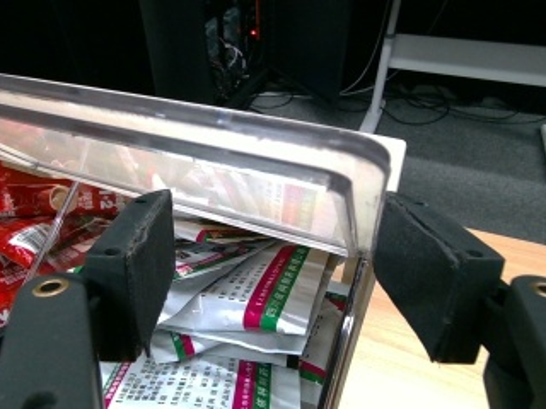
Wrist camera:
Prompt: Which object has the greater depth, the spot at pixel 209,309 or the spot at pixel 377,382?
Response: the spot at pixel 377,382

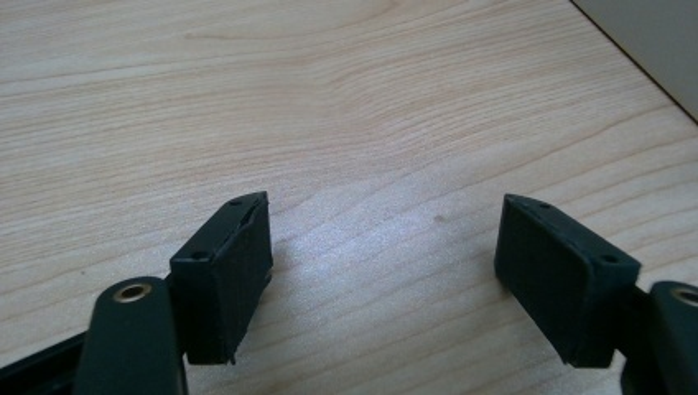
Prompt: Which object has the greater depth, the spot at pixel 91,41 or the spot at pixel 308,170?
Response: the spot at pixel 91,41

